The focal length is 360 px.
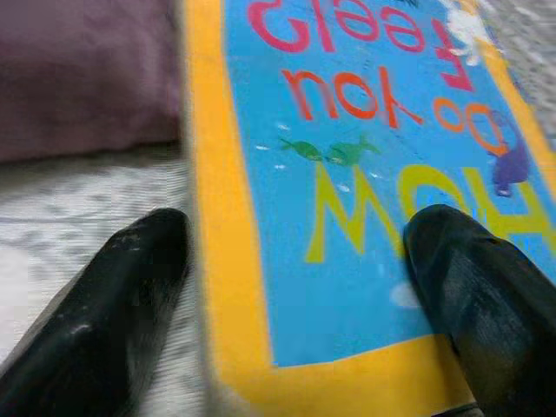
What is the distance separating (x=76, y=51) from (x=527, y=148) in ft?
0.532

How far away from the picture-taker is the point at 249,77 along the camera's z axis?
0.102 metres

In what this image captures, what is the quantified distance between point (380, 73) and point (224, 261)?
94 millimetres

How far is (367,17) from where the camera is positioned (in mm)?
140

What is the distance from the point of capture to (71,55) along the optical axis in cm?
8.4

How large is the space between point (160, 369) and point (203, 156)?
5.3cm

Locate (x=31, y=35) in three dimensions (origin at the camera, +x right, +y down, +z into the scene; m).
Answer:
(-0.056, -0.039, 0.079)

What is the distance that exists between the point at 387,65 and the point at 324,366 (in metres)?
0.110

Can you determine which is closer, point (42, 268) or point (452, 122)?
point (42, 268)

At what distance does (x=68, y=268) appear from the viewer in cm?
9.4

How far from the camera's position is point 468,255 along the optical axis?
0.238ft

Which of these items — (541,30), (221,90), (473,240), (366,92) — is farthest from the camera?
(541,30)

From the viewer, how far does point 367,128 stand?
113 mm

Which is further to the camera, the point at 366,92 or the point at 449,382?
the point at 366,92

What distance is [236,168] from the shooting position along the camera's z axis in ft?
0.292

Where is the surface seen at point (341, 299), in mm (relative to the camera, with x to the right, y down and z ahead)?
(15, 22, 85)

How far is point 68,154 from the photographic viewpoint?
107mm

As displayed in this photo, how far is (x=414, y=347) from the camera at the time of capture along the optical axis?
0.087m

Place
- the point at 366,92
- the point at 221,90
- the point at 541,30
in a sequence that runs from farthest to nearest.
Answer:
the point at 541,30
the point at 366,92
the point at 221,90

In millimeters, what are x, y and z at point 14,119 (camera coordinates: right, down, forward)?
(-65, -22, 86)

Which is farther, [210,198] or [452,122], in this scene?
[452,122]

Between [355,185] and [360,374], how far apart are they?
49 mm
